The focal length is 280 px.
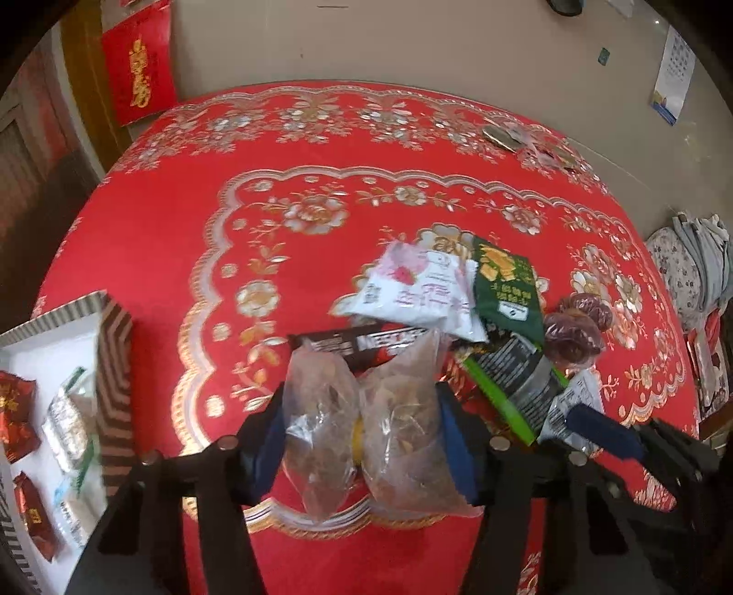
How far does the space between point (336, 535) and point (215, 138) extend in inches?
15.58

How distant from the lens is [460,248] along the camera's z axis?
0.207m

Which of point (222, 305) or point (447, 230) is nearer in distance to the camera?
point (222, 305)

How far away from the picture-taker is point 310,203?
211 mm

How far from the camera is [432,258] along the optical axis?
17.1cm

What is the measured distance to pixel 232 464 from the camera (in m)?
0.067

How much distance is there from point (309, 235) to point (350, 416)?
139mm

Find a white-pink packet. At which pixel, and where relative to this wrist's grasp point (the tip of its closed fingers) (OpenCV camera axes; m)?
(412, 293), offset (0.027, -0.046, 0.021)

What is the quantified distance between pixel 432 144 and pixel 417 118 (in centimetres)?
8.0

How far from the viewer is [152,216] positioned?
0.636ft

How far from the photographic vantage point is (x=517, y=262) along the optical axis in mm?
195

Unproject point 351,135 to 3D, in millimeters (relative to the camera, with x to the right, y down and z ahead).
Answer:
(-12, -203, 272)

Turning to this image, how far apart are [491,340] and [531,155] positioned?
361 millimetres

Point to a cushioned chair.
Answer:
(687, 275)

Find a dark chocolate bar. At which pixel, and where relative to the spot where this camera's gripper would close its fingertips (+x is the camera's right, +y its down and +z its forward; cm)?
[361, 341], offset (0.0, -2.2, 0.5)

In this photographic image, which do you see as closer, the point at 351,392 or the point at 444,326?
the point at 351,392

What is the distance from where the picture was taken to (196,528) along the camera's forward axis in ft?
0.333

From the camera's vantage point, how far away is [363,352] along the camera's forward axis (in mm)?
132

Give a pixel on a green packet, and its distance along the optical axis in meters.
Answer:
(504,289), 0.170 meters

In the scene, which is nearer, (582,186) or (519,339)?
(519,339)

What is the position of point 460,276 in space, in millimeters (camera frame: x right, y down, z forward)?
(60, -24, 165)
